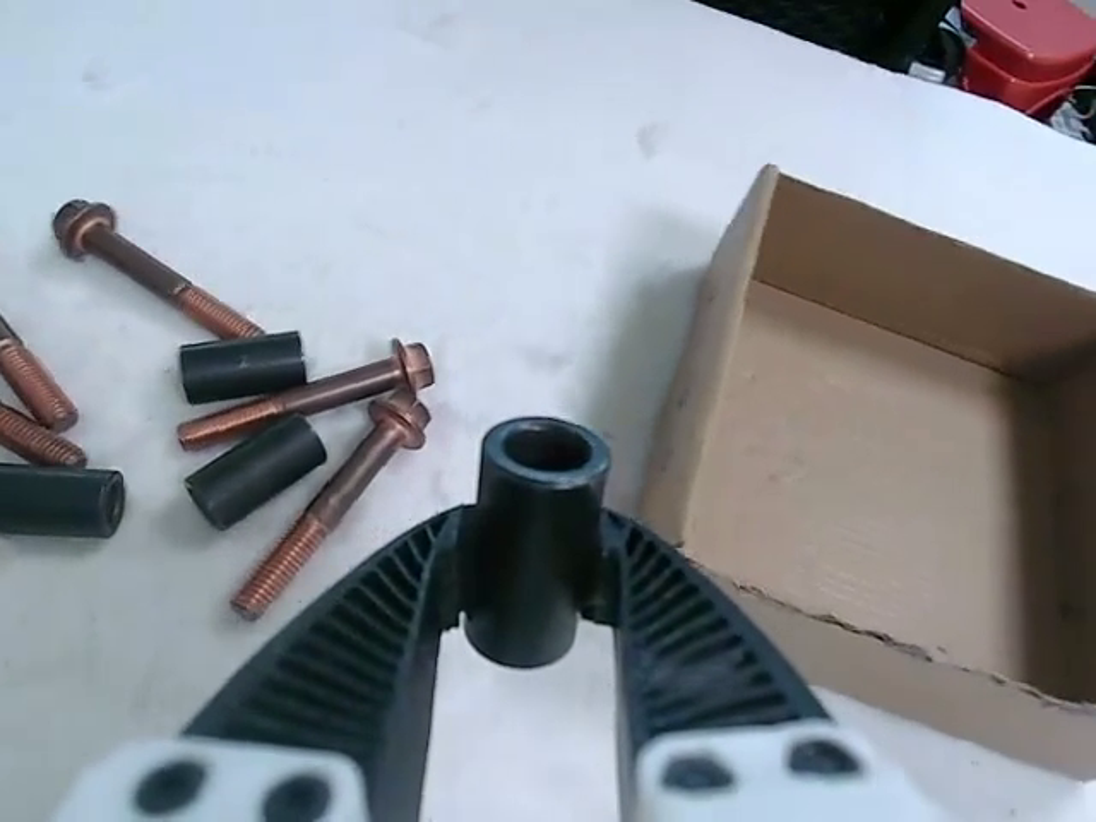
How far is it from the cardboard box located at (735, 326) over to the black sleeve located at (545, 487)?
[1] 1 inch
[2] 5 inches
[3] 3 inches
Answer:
[2]
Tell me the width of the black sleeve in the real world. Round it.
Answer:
1 inch
